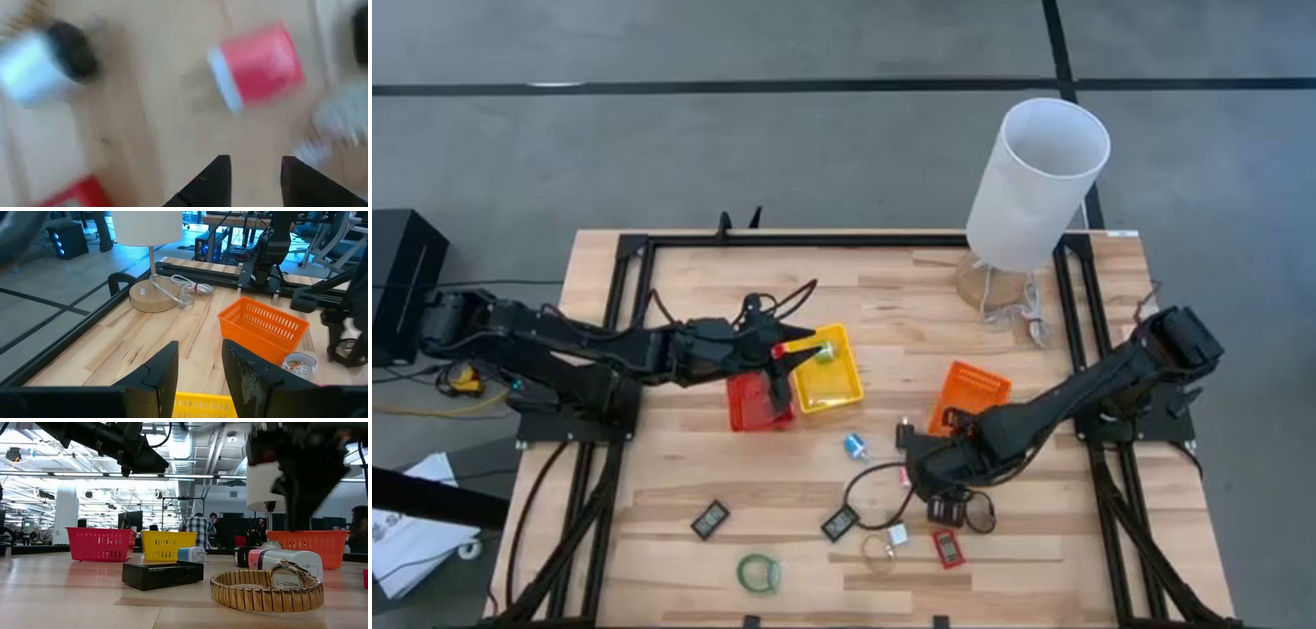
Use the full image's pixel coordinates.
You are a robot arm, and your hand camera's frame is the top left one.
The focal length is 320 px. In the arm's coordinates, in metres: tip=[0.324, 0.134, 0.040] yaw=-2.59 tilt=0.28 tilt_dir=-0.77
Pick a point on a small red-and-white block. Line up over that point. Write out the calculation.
Small red-and-white block: at (255, 66)
Going straight down, the gripper lands at: (254, 141)
Gap right in the picture ≈ 0.000 m
Gap up in the picture ≈ 0.036 m
Picture right, in the arm's axes = (cos(yaw), sin(yaw)) = (cos(-2.59), sin(-2.59)) = (-0.852, -0.524)
Picture up, in the arm's axes = (-sin(yaw), cos(yaw)) = (0.524, -0.852)
Move = gap right × picture right + gap up × picture up = 0.000 × (-0.852, -0.524) + 0.036 × (0.524, -0.852) = (0.019, -0.031) m
Goal = tip + move = (0.324, 0.134) + (0.019, -0.031) = (0.343, 0.103) m
Distance to move = √(0.019² + (-0.031)²) = 0.036 m
Lined up before the move (within 0.02 m)? 0.036 ≥ 0.02, so no
